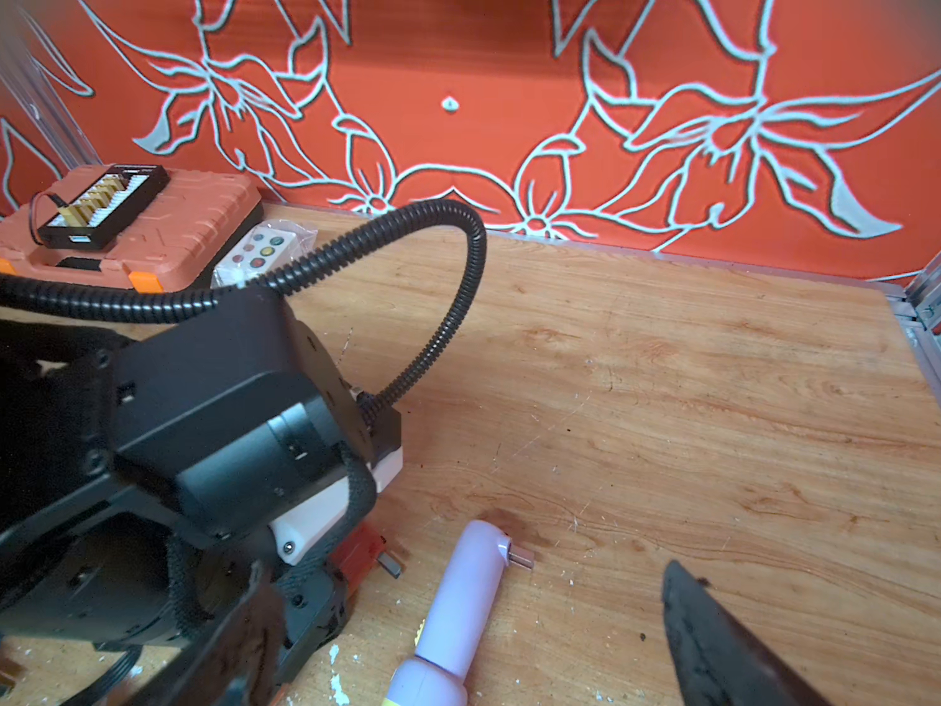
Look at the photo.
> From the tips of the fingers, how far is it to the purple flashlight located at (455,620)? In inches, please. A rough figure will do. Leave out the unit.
8
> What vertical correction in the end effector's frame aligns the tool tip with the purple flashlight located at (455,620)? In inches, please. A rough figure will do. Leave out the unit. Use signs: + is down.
6
